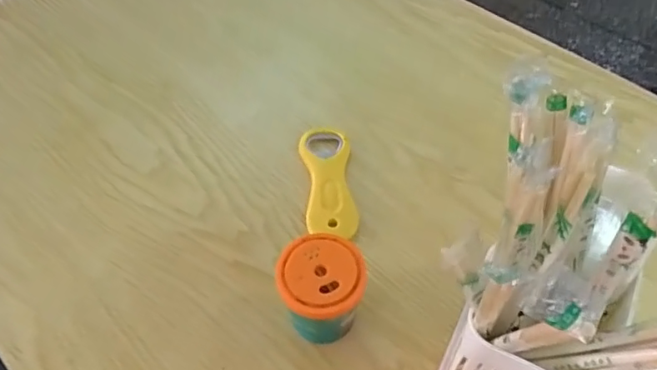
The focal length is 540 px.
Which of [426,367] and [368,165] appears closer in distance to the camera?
[426,367]

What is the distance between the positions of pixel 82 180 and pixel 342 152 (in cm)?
24.0

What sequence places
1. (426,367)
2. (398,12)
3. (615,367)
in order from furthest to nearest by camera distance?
(398,12) → (426,367) → (615,367)

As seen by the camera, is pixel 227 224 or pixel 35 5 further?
pixel 35 5

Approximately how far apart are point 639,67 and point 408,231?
1.50 metres

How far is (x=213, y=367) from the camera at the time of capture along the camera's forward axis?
1.290 feet

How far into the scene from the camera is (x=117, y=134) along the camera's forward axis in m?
0.53

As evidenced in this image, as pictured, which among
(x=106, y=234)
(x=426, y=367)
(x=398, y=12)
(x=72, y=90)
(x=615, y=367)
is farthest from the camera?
(x=398, y=12)

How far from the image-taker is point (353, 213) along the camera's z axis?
46.5cm

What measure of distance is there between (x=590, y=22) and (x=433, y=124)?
4.869 ft

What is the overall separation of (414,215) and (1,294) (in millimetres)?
337

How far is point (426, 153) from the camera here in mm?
507

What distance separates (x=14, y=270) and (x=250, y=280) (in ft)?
0.63

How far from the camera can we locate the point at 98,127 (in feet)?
1.75

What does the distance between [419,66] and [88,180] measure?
0.35 meters

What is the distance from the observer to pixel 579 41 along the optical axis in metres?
1.70

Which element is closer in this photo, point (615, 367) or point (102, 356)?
point (615, 367)

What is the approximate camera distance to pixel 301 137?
0.51 meters

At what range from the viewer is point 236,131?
0.54 meters

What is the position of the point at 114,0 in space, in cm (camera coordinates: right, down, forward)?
(-26.9, -23.2, 68.3)

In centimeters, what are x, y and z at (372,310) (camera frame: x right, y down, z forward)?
(3.3, 9.6, 41.4)

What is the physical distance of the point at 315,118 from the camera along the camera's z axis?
54.2 cm

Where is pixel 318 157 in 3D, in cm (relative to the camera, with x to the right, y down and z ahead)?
(-0.9, -2.6, 50.1)
